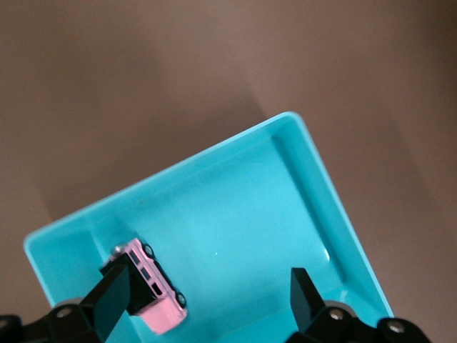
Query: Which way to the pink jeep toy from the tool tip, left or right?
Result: Left, as far as I can tell.
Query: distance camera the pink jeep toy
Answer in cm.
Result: Maybe 31 cm.
